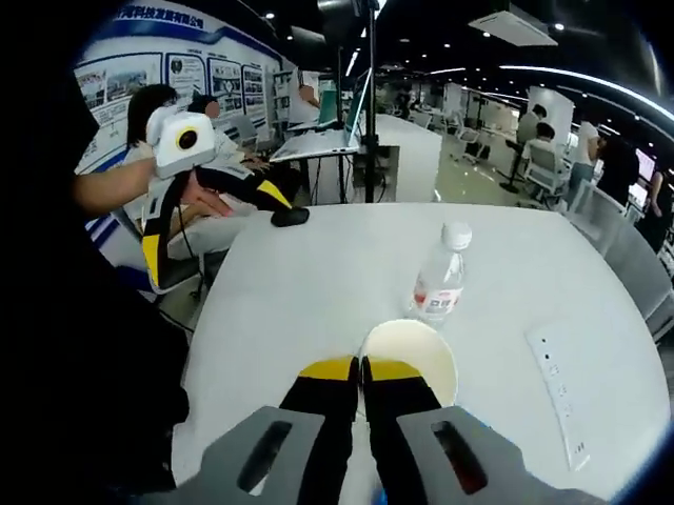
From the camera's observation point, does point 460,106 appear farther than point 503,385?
Yes

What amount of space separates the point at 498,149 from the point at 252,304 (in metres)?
4.634

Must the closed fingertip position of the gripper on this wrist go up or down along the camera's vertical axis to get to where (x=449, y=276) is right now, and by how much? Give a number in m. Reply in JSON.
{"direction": "up", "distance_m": 0.035}

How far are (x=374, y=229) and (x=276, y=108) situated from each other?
203.53 inches

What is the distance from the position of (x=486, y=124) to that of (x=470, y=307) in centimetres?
538.0

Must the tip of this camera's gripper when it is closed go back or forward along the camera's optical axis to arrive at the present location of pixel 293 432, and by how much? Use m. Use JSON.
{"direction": "back", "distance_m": 0.077}

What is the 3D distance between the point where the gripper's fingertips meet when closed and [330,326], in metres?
0.215

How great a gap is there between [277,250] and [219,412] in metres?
0.350

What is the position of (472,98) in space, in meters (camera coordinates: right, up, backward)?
(2.747, 3.698, -3.630)

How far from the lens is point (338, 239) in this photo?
1.644 ft

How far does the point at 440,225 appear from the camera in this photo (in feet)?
1.784

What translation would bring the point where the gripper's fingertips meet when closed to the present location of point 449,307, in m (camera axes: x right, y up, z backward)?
(0.106, -0.007, -0.125)

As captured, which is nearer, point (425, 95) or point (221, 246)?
point (221, 246)

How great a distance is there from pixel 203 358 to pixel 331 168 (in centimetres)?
185.8

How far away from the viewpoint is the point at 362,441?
19.9 centimetres

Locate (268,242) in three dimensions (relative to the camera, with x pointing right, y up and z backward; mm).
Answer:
(-201, 35, -495)

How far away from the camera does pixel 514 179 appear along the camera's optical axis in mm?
2823

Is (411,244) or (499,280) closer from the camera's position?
(499,280)

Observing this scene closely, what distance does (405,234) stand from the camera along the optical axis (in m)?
0.515

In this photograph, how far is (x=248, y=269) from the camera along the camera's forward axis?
42.5 centimetres

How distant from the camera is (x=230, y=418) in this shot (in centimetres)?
20.5

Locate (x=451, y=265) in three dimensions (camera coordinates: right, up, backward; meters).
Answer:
(0.104, -0.009, -0.221)

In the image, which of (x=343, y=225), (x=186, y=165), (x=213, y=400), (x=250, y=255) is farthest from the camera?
(x=343, y=225)

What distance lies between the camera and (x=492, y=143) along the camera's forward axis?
11.118 feet

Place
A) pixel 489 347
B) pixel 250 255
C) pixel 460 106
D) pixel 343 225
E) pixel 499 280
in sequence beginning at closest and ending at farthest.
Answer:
pixel 489 347
pixel 499 280
pixel 250 255
pixel 343 225
pixel 460 106

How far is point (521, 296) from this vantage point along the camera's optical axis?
0.356 m

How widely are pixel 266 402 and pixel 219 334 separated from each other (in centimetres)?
14.7
